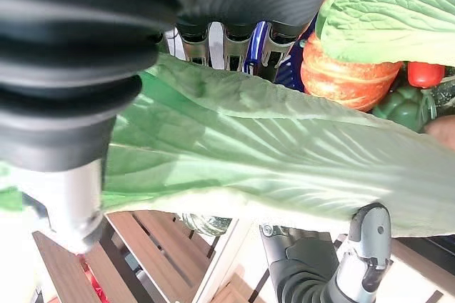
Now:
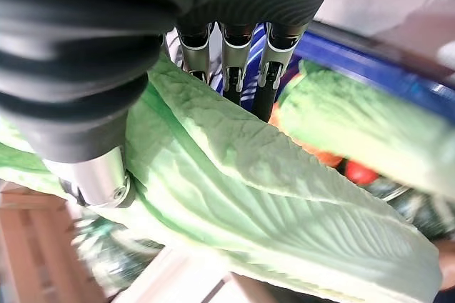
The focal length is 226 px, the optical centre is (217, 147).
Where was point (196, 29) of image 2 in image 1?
on the gripper
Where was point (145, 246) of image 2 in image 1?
hidden
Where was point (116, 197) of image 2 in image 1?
on the gripper
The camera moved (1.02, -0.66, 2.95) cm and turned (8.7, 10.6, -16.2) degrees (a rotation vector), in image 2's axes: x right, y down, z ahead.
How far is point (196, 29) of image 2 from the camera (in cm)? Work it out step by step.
Match in image 1: it moves with the camera, so can't triangulate
Depth ≈ 10.3 cm
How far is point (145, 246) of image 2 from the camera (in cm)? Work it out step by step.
Match in image 1: hidden, so can't triangulate
Depth ≈ 38.1 cm
